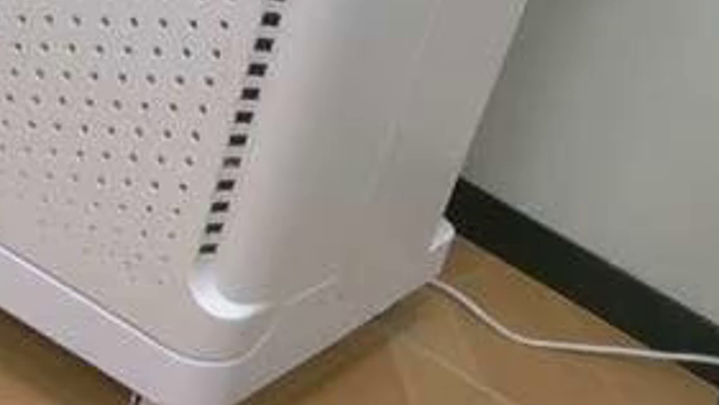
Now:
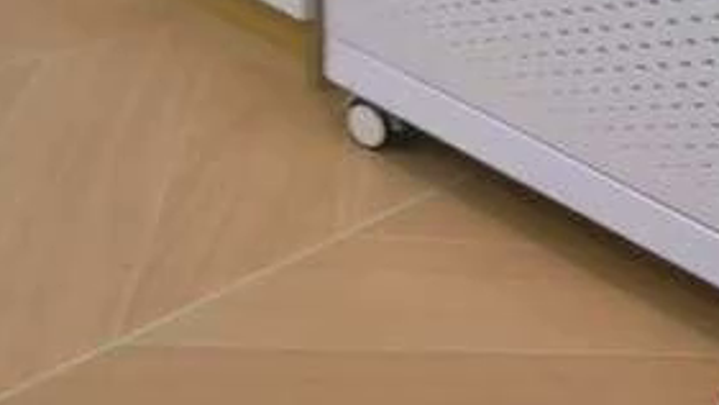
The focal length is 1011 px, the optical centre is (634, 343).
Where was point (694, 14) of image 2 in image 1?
out of view
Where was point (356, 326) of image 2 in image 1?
out of view
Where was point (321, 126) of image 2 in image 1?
out of view
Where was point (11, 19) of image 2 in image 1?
out of view
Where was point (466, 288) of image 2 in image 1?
out of view
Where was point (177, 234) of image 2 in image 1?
out of view
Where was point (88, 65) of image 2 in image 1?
out of view
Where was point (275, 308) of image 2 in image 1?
out of view
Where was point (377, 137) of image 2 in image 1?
out of view
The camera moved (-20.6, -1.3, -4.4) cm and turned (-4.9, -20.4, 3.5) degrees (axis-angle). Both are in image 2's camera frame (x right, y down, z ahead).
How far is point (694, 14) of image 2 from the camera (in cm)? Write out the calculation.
Same point in image 1: out of view, so can't triangulate
Depth by eye ~ 66.2 cm
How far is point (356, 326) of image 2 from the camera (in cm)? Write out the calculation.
Same point in image 1: out of view, so can't triangulate
Depth by eye ~ 73.6 cm
